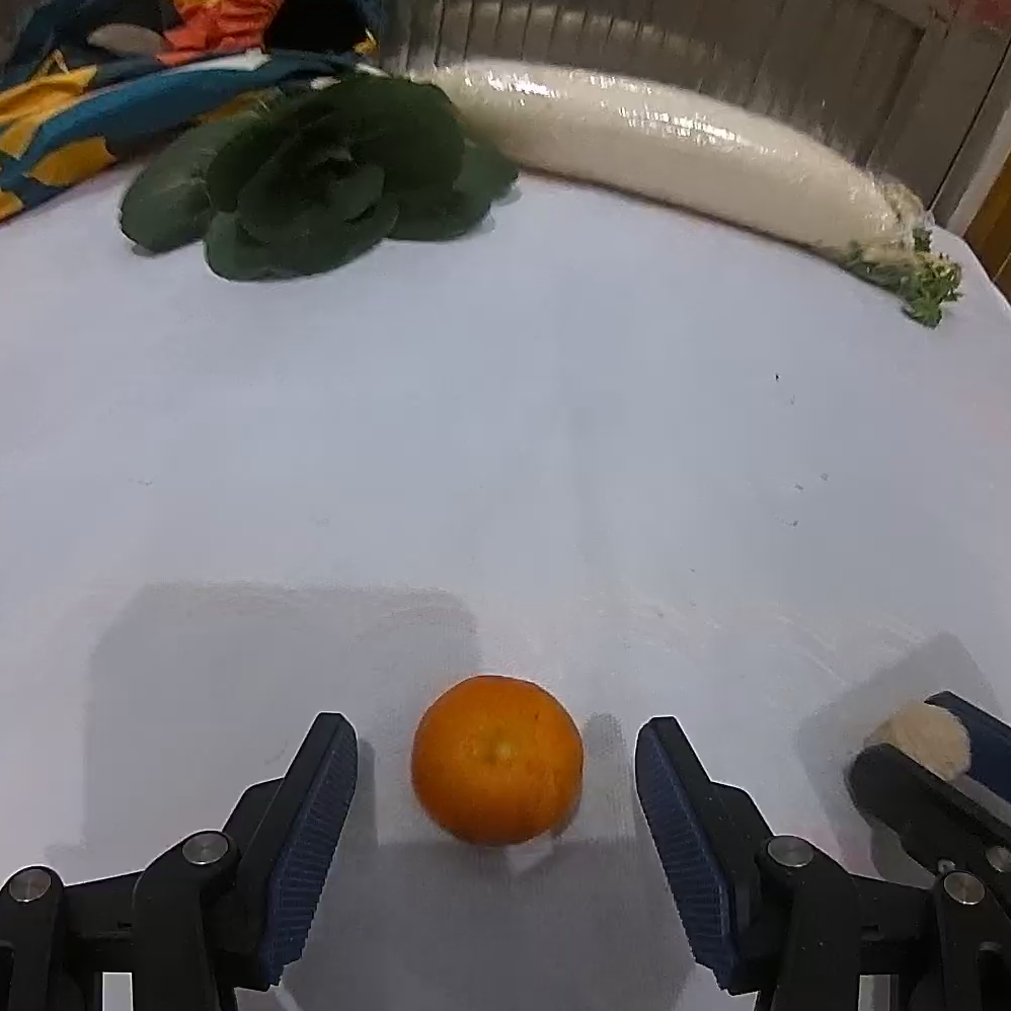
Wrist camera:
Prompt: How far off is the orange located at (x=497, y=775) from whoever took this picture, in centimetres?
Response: Seen from the camera, the orange located at (x=497, y=775) lies at a depth of 10.6 centimetres.

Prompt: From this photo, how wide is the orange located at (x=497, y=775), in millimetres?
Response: The orange located at (x=497, y=775) is roughly 32 millimetres across.

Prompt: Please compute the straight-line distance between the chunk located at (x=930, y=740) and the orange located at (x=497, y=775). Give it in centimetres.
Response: The distance separating the chunk located at (x=930, y=740) and the orange located at (x=497, y=775) is roughly 11.2 centimetres.

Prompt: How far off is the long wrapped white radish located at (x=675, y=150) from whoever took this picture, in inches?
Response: Looking through the camera, the long wrapped white radish located at (x=675, y=150) is about 10.0 inches away.

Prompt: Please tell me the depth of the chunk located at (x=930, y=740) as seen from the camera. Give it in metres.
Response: The chunk located at (x=930, y=740) has a depth from the camera of 0.127 metres.

